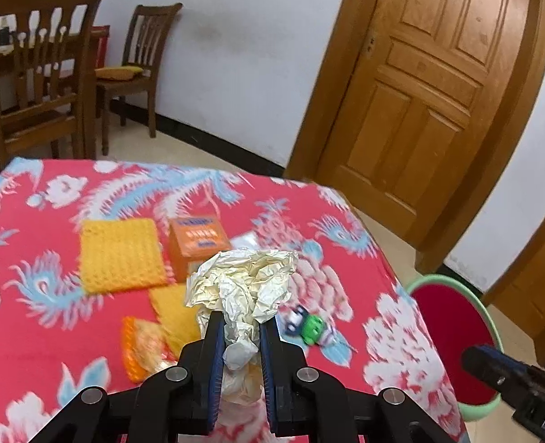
Prompt: Distance of the spot at (300, 95) relative to the orange box @ (200, 237)? [cm] Just the number.
Response: 125.9

Prompt: Is the orange box @ (200, 237) less than 10 cm out from the lens? (Y/N)
Response: N

Prompt: What's the range from the camera to the spot at (282, 121)? [cm] Just the number.
Response: 139.7

Prompt: Kindly provide the distance between the spot at (464, 378) and the spot at (282, 121). [cm] Just the number.
Response: 134.1

Prompt: Estimate the camera's range to the spot at (133, 360). [cm] Just the number.
Response: 15.9

Prompt: does the spot at (26, 252) sit further than 37 cm away from the lens
(Y/N)
Response: N

